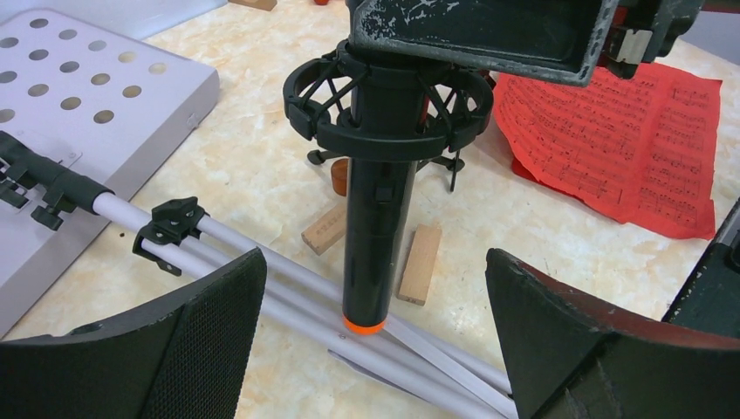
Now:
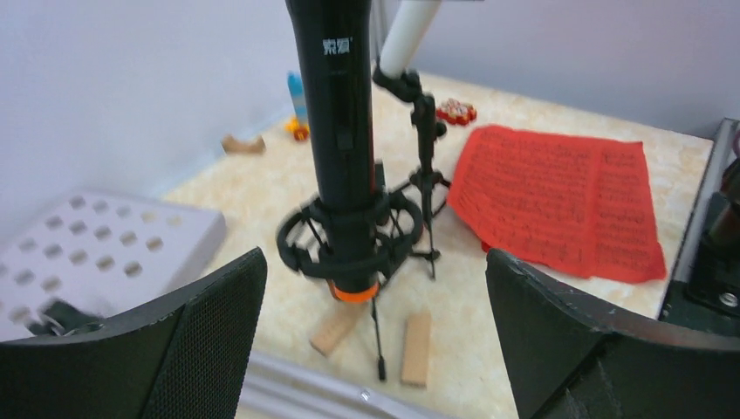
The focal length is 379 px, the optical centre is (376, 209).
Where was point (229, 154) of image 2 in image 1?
[232, 4]
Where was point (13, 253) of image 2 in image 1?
out of view
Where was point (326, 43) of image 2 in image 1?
moved
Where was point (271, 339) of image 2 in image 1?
[258, 224]
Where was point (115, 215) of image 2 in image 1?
[86, 49]
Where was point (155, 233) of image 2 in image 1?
[134, 79]
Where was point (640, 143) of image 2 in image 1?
[718, 82]
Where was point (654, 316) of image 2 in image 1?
[685, 276]
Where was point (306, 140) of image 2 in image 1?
[327, 5]
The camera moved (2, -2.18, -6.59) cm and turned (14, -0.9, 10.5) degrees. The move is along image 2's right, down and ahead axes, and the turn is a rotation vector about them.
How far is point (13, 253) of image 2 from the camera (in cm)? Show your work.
Same point in image 1: out of view, so can't triangulate
Depth by eye ≈ 49.9 cm
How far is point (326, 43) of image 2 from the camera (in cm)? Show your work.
Same point in image 1: it moved, so can't triangulate
Depth by eye ≈ 17.9 cm
